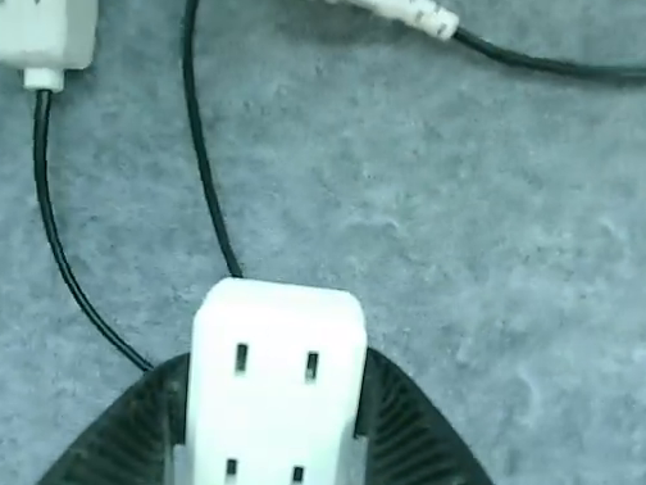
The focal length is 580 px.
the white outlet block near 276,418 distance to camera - 11.5cm
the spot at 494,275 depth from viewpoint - 17.9cm
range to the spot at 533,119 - 17.3cm
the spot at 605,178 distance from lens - 17.2cm
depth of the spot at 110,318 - 19.7cm
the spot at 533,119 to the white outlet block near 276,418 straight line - 11.6cm
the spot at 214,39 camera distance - 18.3cm
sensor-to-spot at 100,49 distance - 18.8cm
